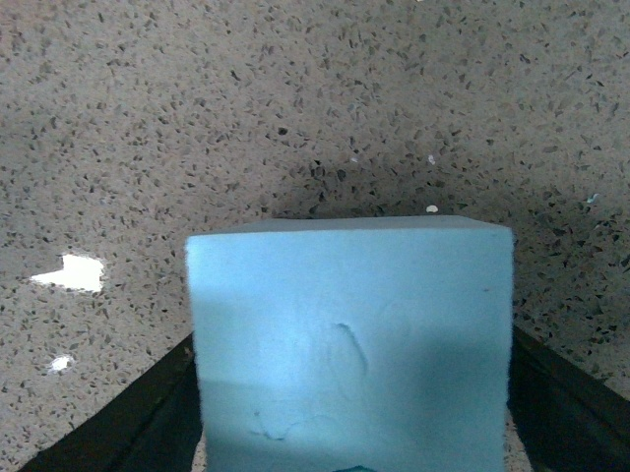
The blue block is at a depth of 68mm.
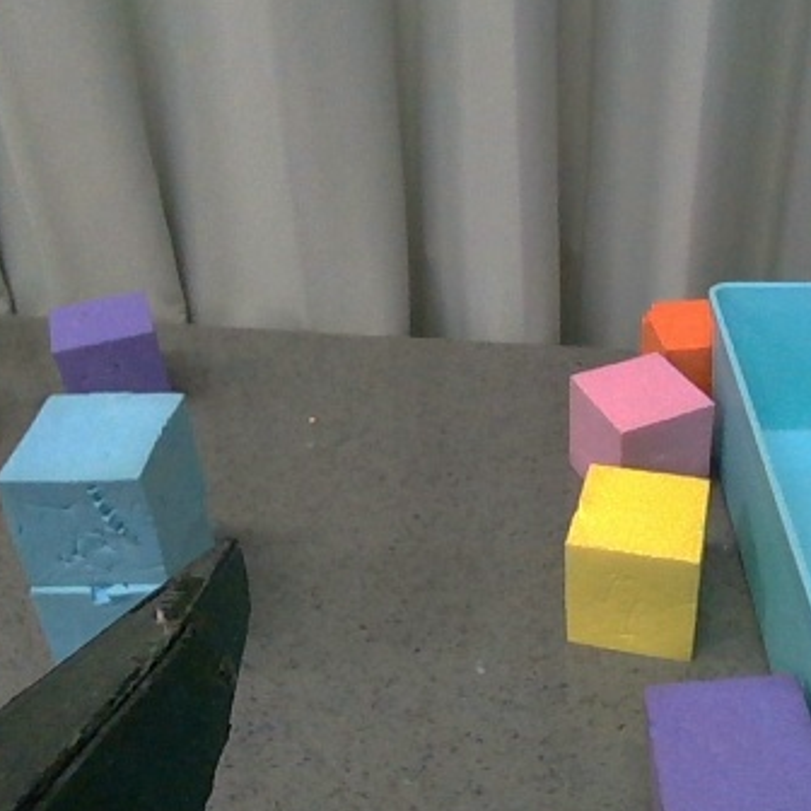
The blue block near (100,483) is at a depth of 375mm.
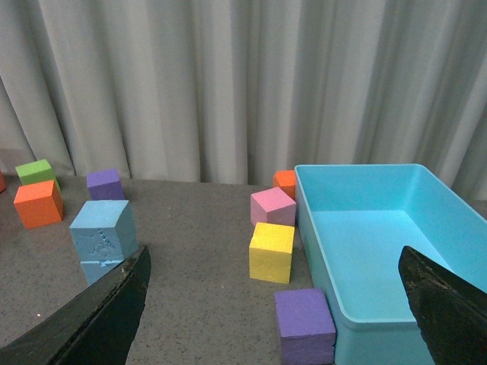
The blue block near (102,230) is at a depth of 376mm.
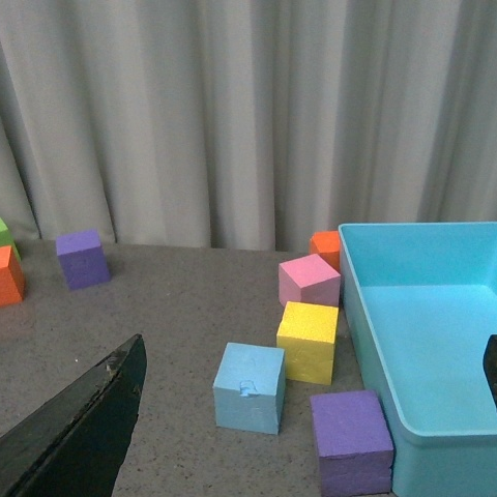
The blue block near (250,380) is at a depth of 383mm.
